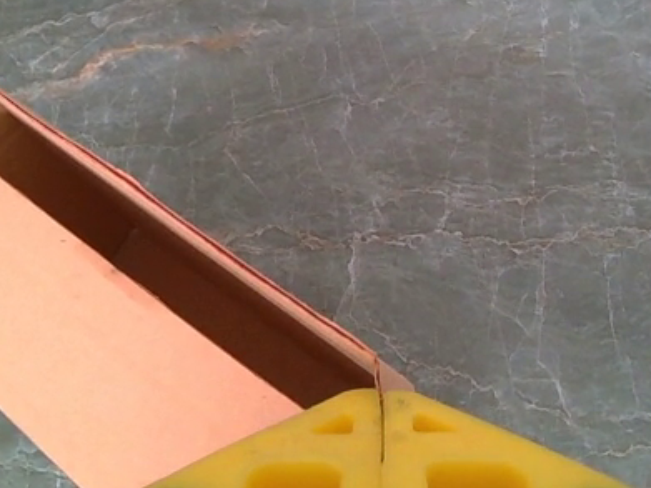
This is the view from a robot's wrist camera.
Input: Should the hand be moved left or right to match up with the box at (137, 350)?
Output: left
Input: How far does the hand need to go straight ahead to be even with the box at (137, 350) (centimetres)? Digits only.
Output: 3.9
